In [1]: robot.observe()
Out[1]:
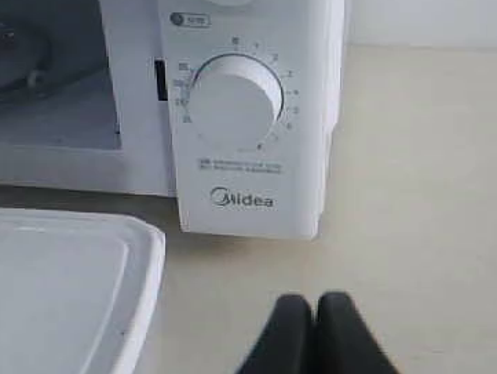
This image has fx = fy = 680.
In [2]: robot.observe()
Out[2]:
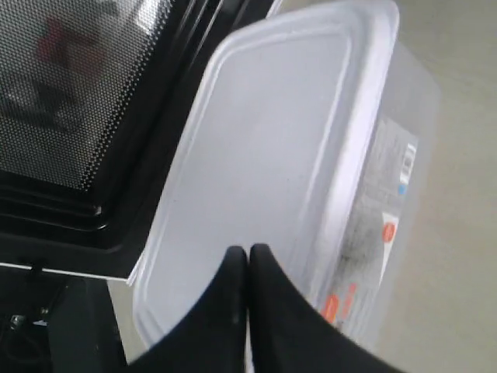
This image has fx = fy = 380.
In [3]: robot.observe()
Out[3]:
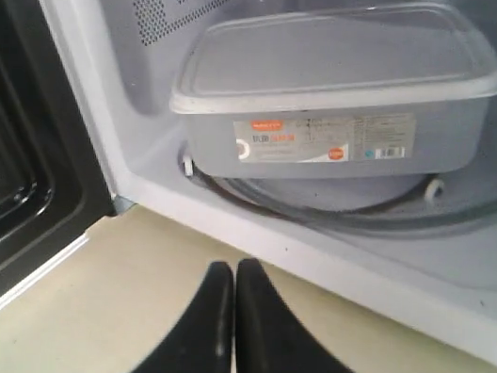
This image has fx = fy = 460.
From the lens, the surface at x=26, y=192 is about twenty-nine centimetres away.
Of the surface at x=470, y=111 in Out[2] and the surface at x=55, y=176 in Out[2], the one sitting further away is the surface at x=55, y=176 in Out[2].
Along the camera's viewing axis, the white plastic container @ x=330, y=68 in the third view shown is twenty-seven centimetres out.
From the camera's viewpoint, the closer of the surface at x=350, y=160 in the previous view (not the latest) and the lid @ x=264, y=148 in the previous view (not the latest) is the surface at x=350, y=160 in the previous view (not the latest).
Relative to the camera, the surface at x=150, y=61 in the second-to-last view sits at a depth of twenty-nine centimetres.
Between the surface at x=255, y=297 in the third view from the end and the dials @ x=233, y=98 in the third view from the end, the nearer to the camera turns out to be the dials @ x=233, y=98 in the third view from the end.
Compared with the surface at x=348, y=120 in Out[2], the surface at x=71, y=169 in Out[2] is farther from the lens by seventeen centimetres.
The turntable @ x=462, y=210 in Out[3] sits twenty-seven centimetres from the camera.
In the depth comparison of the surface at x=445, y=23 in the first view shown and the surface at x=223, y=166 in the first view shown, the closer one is the surface at x=223, y=166 in the first view shown.
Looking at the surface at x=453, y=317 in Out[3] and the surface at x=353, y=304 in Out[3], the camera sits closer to the surface at x=453, y=317 in Out[3].
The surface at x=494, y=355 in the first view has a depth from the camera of thirty-four centimetres.
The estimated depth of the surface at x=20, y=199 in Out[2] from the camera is twenty-nine centimetres.
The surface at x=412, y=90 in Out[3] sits twenty-five centimetres from the camera.
